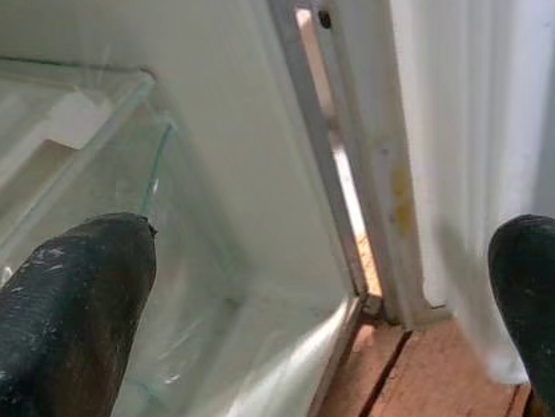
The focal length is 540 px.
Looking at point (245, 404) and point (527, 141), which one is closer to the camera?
point (527, 141)

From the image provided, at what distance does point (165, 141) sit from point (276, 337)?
0.180 m

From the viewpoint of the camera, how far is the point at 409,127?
0.264m

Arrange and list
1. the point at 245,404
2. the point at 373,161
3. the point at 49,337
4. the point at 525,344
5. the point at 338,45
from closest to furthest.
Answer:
the point at 49,337, the point at 525,344, the point at 338,45, the point at 373,161, the point at 245,404

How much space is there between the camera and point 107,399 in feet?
0.262

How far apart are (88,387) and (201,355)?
0.359 metres

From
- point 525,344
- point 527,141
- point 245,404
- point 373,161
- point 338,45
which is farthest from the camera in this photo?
point 245,404

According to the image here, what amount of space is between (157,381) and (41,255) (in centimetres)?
33.3

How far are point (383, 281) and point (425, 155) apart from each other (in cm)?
15.2

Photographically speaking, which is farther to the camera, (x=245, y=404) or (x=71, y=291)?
(x=245, y=404)

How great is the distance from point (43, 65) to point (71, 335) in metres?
0.286

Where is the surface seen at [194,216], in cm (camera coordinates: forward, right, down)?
(37.8, -5.7, 0.6)

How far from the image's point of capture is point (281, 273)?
1.404 feet

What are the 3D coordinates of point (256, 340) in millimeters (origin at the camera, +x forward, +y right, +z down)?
(423, -17, 103)

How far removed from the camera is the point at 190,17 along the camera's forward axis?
0.863 feet

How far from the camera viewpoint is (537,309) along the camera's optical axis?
3.40 inches

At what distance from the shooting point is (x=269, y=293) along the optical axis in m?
0.441

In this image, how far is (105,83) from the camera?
28.5 cm

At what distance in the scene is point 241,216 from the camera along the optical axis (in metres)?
0.389

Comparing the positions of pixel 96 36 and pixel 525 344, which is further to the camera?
pixel 96 36

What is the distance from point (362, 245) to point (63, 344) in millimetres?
333

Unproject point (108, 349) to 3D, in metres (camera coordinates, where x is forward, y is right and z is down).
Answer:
(0.079, -0.024, 0.020)

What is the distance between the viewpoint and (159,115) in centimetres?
31.7
